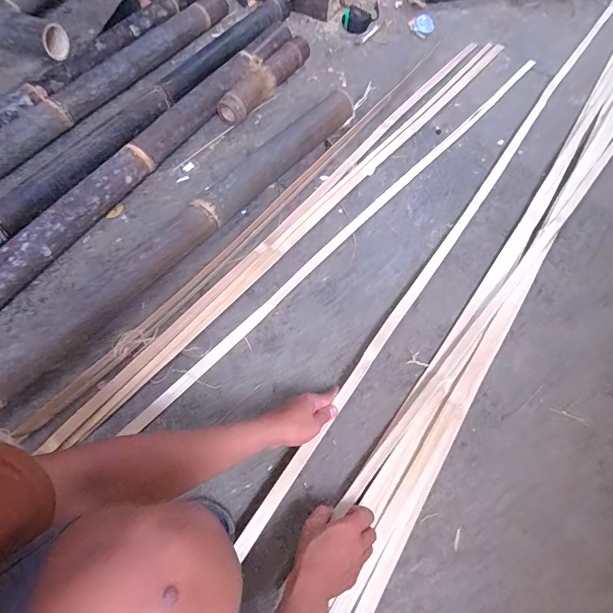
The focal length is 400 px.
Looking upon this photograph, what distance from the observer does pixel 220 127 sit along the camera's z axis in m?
1.030

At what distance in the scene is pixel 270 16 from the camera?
1.179 metres

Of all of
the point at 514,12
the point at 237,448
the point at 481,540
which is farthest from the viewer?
the point at 514,12

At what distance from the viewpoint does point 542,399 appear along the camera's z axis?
0.684 meters

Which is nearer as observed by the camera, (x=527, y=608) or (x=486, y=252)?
(x=527, y=608)

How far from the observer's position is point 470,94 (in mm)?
1101

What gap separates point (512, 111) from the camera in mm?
1065

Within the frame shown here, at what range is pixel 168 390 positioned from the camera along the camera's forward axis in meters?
0.691

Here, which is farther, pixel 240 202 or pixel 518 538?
pixel 240 202

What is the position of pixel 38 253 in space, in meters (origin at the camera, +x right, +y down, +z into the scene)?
(-0.515, -0.102, 0.761)

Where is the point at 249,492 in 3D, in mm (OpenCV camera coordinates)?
(-89, 291, 620)

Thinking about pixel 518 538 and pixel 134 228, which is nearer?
pixel 518 538

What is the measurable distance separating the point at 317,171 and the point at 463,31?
77.0cm

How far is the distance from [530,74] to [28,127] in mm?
1329

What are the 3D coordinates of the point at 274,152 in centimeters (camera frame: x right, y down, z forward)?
(-7.0, -34.0, 87.3)

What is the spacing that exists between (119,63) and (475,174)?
0.947 metres

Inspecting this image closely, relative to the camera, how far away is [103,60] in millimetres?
1039

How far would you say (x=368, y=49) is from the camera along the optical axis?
3.939 ft

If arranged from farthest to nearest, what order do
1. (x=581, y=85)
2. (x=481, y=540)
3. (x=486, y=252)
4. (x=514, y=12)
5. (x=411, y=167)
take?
(x=514, y=12)
(x=581, y=85)
(x=411, y=167)
(x=486, y=252)
(x=481, y=540)

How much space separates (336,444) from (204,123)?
83.9 centimetres

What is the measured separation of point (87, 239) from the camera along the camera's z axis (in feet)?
2.769

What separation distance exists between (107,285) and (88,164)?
0.381 meters

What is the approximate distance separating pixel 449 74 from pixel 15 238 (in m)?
1.165
